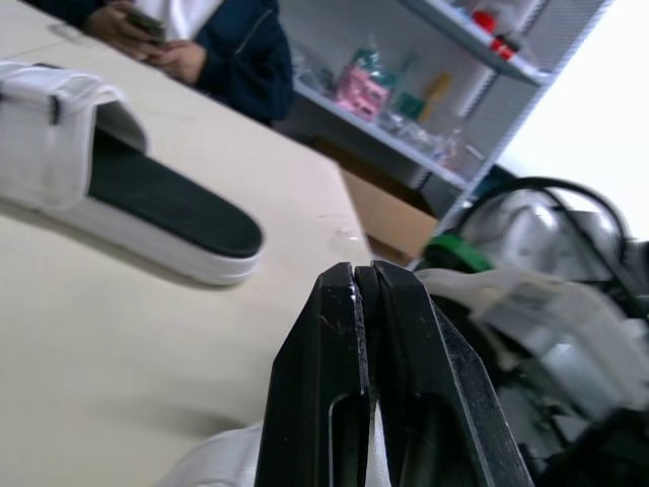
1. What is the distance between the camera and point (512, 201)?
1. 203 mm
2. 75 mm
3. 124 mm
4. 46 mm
1
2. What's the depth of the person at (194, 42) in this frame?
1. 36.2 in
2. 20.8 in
1
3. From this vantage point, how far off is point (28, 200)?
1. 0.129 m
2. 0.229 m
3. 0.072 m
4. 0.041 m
2
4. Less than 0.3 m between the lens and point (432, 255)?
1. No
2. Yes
2
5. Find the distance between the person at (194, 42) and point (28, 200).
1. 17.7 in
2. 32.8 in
2
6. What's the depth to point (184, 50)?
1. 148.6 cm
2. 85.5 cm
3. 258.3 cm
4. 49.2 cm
2
